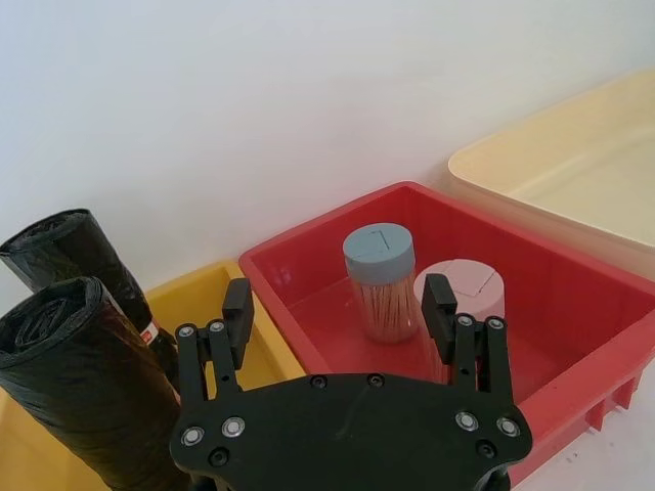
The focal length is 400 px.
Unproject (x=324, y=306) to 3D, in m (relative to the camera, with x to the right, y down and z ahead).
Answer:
(-0.001, 0.054, 0.370)

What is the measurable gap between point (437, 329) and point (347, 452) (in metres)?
0.070

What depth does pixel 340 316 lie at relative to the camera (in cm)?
35.5

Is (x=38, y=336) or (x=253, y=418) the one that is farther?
(x=38, y=336)

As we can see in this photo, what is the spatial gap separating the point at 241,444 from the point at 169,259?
0.250 m

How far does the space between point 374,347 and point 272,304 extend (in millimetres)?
92

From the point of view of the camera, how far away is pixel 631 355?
7.56 inches

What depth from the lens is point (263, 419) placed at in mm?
112

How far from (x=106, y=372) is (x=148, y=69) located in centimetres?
20.8

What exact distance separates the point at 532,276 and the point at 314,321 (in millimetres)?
178

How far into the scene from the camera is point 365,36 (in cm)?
33.5

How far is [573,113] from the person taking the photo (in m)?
0.469

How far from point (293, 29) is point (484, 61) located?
0.211m

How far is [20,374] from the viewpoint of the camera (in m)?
0.132

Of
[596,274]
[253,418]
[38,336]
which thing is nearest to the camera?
[253,418]

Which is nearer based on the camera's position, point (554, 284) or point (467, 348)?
point (467, 348)

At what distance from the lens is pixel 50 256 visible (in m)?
0.212

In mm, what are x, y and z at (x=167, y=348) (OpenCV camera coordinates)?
(-115, 73, 289)

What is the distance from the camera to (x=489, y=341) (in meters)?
0.145

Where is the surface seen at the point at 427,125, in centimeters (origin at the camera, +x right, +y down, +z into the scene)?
(10.1, -12.2, 40.2)

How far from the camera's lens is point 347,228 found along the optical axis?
0.382 meters

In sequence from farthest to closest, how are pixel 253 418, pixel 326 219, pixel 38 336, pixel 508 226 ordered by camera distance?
pixel 326 219
pixel 508 226
pixel 38 336
pixel 253 418

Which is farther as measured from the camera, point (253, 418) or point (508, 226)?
point (508, 226)
